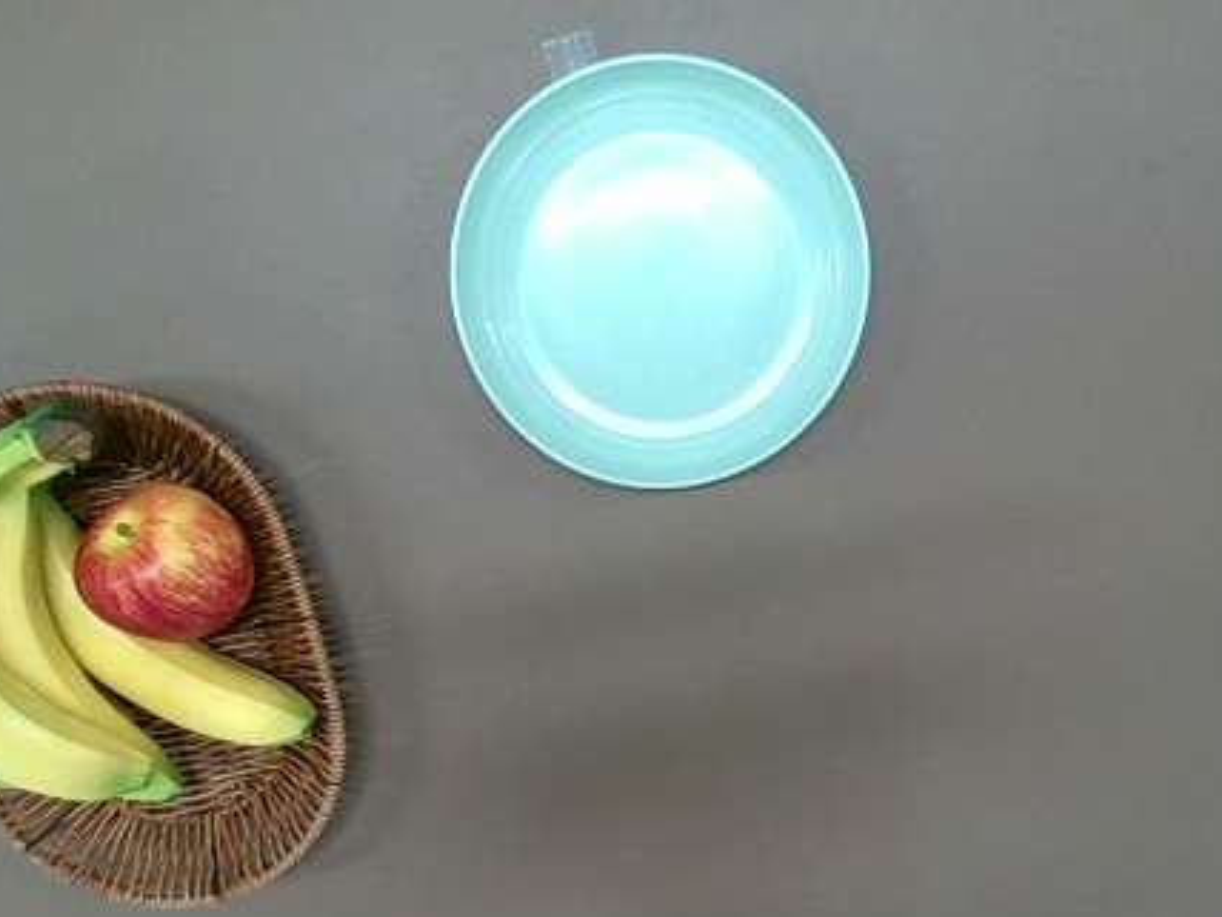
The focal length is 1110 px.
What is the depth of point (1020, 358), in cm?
55.4
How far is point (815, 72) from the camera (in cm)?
52.1
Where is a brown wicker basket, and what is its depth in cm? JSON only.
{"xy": [249, 812], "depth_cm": 59.5}
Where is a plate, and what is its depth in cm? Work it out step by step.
Pixel: (660, 235)
Edges: (660, 55), (660, 487)
Apparent span = 487 - 55 = 432 px
True span ~ 19.7 cm
Distance = focal length * true span / apparent span = 1110 * 19.7 / 432 = 50.6 cm
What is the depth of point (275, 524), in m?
0.54
